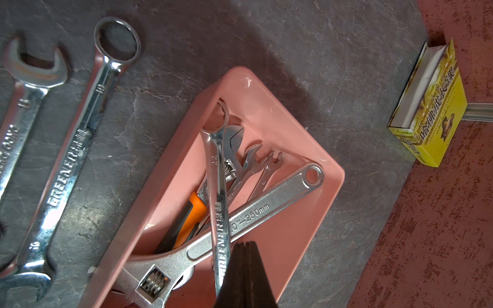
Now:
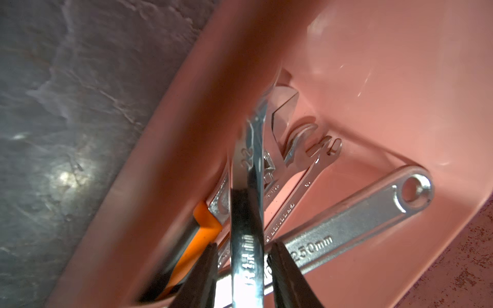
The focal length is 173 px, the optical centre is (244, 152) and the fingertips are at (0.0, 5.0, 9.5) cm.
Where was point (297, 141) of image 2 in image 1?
[249, 153]
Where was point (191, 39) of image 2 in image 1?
[186, 107]
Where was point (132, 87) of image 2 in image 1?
[158, 131]
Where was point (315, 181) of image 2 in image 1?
[269, 180]
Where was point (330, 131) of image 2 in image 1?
[273, 148]
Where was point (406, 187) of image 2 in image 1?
[309, 174]
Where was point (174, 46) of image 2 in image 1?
[178, 111]
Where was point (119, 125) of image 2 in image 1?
[151, 150]
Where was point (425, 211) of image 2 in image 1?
[322, 187]
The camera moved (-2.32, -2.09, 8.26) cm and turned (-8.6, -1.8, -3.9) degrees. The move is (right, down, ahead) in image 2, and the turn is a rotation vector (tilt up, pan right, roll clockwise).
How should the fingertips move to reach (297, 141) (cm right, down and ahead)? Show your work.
Match in image 1: (249, 153)
Lens distortion: small
Without the rotation = (249, 153) rotated by (8.6, 1.8, 3.9) degrees = (255, 127)
Parallax in x = 255 − 297 = -42 px
Pixels from centre = 255 − 244 = 11 px
Depth = (focal length × move right − pixels from centre × move ahead) ÷ parallax = (173 × (-2.32) − 11 × 8.26) ÷ (-42) = (-401.36 − 90.86) ÷ (-42) = -492.22 ÷ (-42) = 11.7 cm
Right of the camera = (x − centre x) × depth ÷ focal length = (297 − 244) × 11.7 ÷ 173 = 3.6 cm
Down from the camera = (y − centre y) × depth ÷ focal length = (141 − 152) × 11.7 ÷ 173 = -0.7 cm
Offset = (right, down, depth) − fingertips = (3.6, -0.7, 11.7) − (0.0, 5.0, 9.5) = (3.6, -5.7, 2.2) cm
Is that point where the fingertips would close? no
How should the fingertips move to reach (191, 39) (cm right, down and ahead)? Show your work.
Match in image 1: (186, 107)
Lens distortion: small
Without the rotation = (186, 107) rotated by (8.6, 1.8, 3.9) degrees = (193, 75)
Parallax in y = 75 − 39 = 36 px
Pixels from centre = 75 − 152 = -77 px
Depth = (focal length × move down − pixels from centre × move ahead) ÷ parallax = (173 × (-2.09) − (-77) × 8.26) ÷ 36 = (-361.57 − (-636.02)) ÷ 36 = 274.45 ÷ 36 = 7.6 cm
Right of the camera ≈ -2.3 cm
Down from the camera ≈ -4.7 cm
Offset = (right, down, depth) − fingertips = (-2.3, -4.7, 7.6) − (0.0, 5.0, 9.5) = (-2.3, -9.7, -1.9) cm
Is that point where the fingertips would close? no
